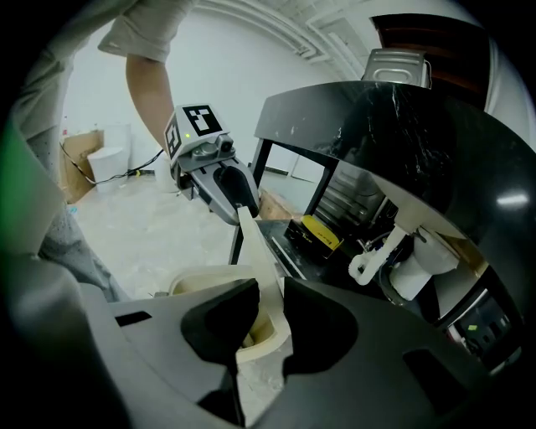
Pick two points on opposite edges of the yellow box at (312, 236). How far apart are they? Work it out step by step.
Real size ~ 24.8 cm
Endpoints: (290, 221), (333, 251)
Size in pixels = sqrt((333 - 290)**2 + (251 - 221)**2) = 52 px
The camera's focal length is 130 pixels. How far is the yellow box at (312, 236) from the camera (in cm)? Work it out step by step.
Distance from the camera = focal length * real size / size in pixels = 130 * 24.8 / 52 = 62.0 cm
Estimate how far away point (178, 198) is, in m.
1.129
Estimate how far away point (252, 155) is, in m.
2.060
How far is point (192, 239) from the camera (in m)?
0.811
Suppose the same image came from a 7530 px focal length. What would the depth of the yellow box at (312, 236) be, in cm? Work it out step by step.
Distance from the camera = focal length * real size / size in pixels = 7530 * 24.8 / 52 = 3591.2 cm
